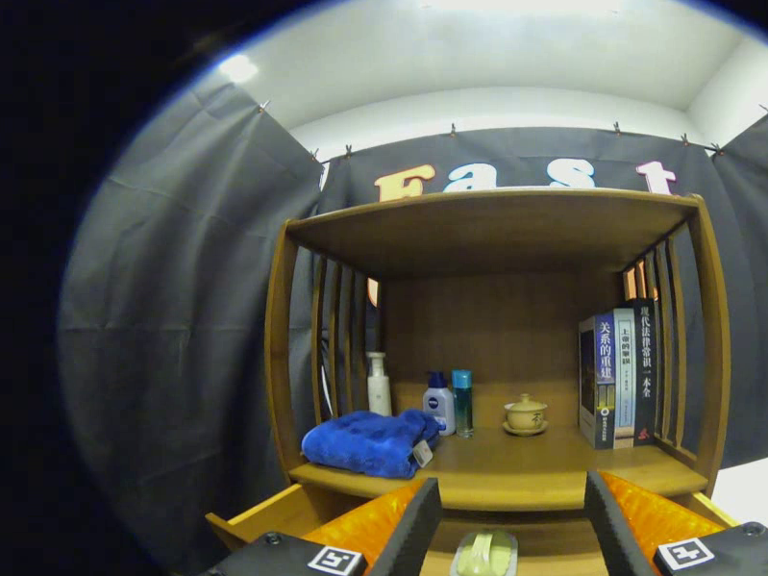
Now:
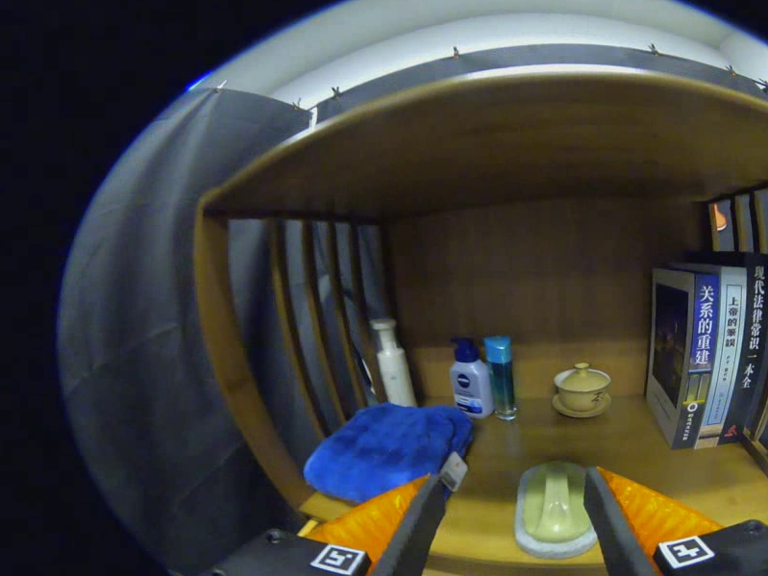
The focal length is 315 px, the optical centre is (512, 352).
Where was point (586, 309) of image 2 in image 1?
[530, 355]
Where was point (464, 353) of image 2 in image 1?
[435, 381]
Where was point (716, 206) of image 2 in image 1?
[627, 273]
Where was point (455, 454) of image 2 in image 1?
[424, 442]
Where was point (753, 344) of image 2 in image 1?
[645, 363]
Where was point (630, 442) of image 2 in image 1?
[561, 446]
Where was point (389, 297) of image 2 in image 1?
[381, 339]
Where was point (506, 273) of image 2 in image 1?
[471, 327]
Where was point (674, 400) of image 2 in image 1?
[592, 410]
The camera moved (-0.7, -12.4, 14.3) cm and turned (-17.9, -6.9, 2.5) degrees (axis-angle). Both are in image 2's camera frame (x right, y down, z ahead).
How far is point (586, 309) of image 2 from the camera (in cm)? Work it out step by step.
Match in image 1: (530, 355)
Lens distortion: too large to triangulate
Depth ≈ 49.5 cm
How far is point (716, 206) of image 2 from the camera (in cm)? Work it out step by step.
Match in image 1: (627, 273)
Lens distortion: too large to triangulate
Depth ≈ 35.1 cm
